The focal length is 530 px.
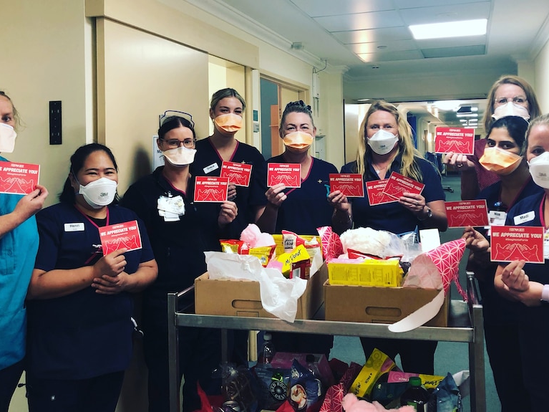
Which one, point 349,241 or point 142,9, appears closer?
point 349,241

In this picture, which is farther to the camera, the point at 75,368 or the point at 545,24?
the point at 545,24

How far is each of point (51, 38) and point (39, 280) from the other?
120 centimetres

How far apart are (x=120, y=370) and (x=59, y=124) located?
116 cm

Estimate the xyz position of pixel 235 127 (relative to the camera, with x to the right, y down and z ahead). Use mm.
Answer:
(-188, -372, 2513)

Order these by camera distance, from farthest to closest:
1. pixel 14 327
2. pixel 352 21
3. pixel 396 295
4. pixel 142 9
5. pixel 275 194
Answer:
pixel 352 21 > pixel 142 9 > pixel 275 194 > pixel 14 327 > pixel 396 295

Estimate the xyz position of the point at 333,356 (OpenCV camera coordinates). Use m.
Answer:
(0.42, 1.08, 3.78)

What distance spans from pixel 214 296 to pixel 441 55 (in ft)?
17.9

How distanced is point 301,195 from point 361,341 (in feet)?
2.27

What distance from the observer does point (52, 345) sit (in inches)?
72.7

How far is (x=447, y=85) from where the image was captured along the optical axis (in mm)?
7610

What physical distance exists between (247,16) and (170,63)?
1.55m

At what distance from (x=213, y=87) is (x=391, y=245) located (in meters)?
3.84

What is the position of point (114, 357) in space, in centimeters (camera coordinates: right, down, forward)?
(-59, 55, 194)

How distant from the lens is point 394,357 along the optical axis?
7.28 ft

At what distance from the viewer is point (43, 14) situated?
7.89 ft

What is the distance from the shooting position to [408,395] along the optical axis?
1.70 meters

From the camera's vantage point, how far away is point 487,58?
6515mm

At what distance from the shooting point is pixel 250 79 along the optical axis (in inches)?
164

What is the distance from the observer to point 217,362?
2397 mm

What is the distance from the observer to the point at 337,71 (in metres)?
6.92

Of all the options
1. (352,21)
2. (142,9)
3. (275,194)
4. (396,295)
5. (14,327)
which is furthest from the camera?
(352,21)

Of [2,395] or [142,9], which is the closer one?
[2,395]
